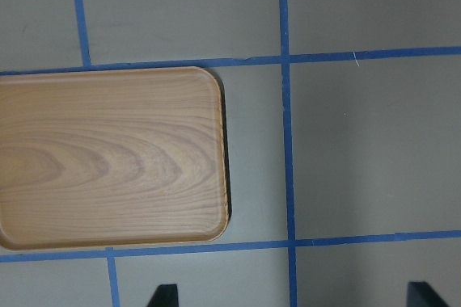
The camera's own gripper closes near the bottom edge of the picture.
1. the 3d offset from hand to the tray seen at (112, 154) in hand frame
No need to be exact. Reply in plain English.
Looks like 0.21 m to the left, 0.03 m up and 0.32 m forward.
